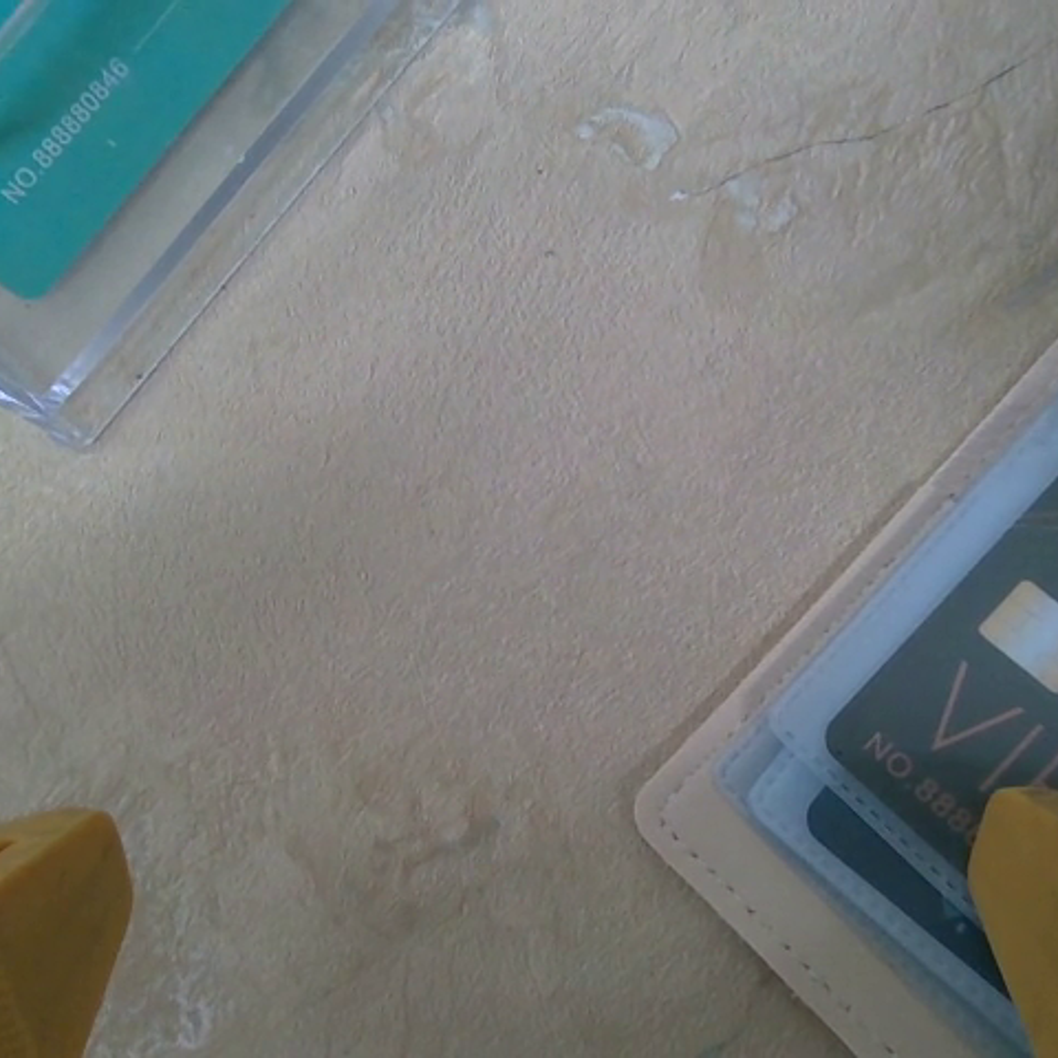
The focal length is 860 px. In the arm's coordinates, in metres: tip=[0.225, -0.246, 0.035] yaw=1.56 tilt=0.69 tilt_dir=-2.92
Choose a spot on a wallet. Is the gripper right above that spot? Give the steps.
Wallet: pixel (765, 827)
Going straight down, the gripper lands at: (573, 812)
Gap right in the picture ~ 0.025 m
Gap up in the picture ~ -0.001 m
Picture right, in the arm's axes = (cos(yaw), sin(yaw)) = (cos(1.56), sin(1.56)) = (0.011, 1.000)
Picture up, in the arm's axes = (-sin(yaw), cos(yaw)) = (-1.000, 0.011)
Move = gap right * picture right + gap up * picture up = 0.025 * (0.011, 1.000) + (-0.001) * (-1.000, 0.011) = (0.001, 0.025) m
New position = tip + move = (0.225, -0.246) + (0.001, 0.025) = (0.226, -0.221) m
Length of the move = sqrt(0.001**2 + 0.025**2) = 0.025 m
Lined up (within 0.02 m)? 0.025 >= 0.02, so no
